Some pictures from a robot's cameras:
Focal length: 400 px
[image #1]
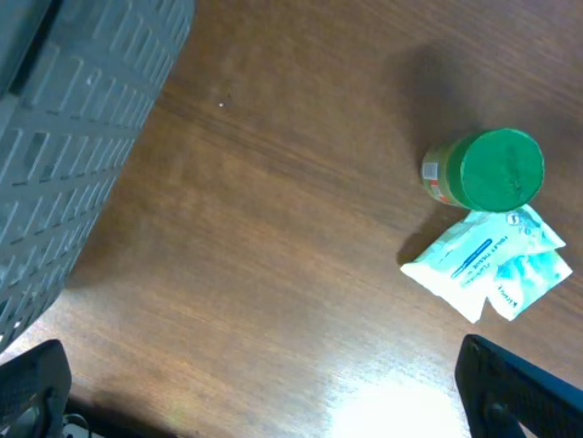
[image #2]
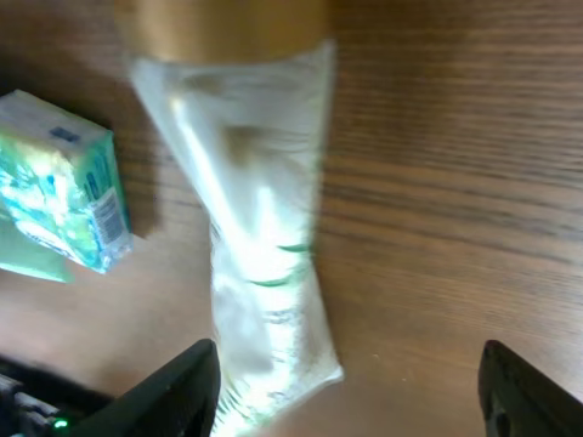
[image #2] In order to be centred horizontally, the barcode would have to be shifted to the right.
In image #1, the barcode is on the right.
